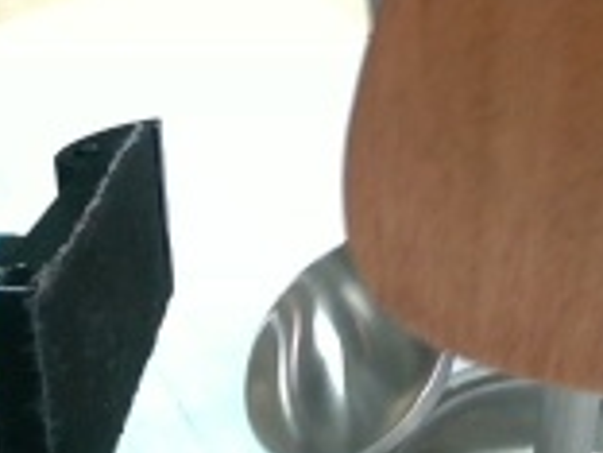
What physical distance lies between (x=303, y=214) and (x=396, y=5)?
0.338 meters

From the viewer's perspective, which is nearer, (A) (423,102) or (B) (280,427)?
(A) (423,102)

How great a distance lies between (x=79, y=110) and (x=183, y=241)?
5.95 inches

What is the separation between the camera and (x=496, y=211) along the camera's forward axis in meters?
0.138

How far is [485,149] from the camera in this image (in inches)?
5.12

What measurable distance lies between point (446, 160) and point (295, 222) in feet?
1.048

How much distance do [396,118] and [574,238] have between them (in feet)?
0.115

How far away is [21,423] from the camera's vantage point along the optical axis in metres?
0.070

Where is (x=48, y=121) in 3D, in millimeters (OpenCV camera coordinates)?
(-163, -68, 544)

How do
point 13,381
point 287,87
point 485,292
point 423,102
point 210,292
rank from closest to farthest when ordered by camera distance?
point 13,381
point 423,102
point 485,292
point 210,292
point 287,87

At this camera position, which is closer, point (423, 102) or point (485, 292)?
point (423, 102)

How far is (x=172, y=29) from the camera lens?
0.609 m

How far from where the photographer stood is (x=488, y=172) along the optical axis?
0.435ft

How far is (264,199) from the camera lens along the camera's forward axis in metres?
0.467

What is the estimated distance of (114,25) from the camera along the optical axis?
62.1cm

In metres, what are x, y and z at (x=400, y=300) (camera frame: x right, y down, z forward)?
(0.019, 0.014, 0.160)

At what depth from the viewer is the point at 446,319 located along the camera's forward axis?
6.24 inches

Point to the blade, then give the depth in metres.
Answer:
(589, 32), 0.110 metres
